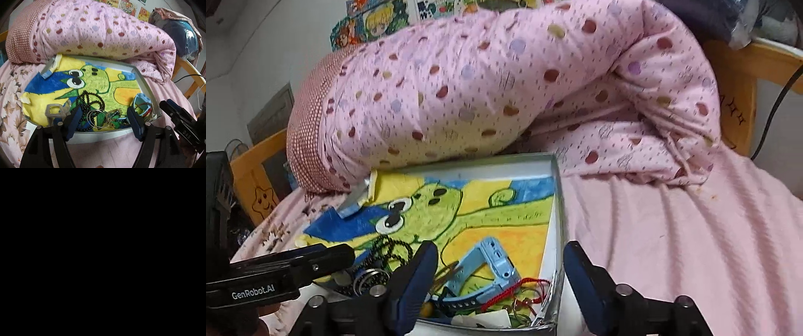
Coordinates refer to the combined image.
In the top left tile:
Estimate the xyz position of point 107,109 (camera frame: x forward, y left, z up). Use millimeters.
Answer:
(191, -9, -56)

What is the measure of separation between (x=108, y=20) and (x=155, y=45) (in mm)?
201

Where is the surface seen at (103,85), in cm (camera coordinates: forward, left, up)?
(24.4, -0.1, 0.4)

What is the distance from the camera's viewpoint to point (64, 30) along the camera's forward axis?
0.543 ft

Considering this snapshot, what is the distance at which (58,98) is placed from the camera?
0.17 m

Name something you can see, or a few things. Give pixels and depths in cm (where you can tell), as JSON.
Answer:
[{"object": "shallow white box", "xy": [144, 82], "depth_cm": 27.6}, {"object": "clear bracelet", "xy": [54, 111]}, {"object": "rolled pink dotted quilt", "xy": [97, 32], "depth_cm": 18.9}, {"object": "black bead necklace", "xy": [90, 99]}, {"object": "gold chain", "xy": [112, 125]}, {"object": "light-blue watch", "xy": [140, 103], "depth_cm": 20.3}]

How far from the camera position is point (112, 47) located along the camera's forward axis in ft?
0.75

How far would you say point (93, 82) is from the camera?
242mm

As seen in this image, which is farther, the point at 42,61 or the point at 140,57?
the point at 140,57

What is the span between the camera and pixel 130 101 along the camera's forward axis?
0.746ft

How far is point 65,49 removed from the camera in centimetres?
21.9

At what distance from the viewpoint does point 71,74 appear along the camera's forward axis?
0.790 ft

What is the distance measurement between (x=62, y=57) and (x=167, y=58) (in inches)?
18.21

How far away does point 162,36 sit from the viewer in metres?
0.21

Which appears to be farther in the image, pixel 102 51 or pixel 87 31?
pixel 102 51

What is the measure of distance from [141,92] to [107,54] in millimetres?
184

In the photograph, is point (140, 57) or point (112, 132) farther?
point (140, 57)

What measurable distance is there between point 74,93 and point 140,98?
180 mm
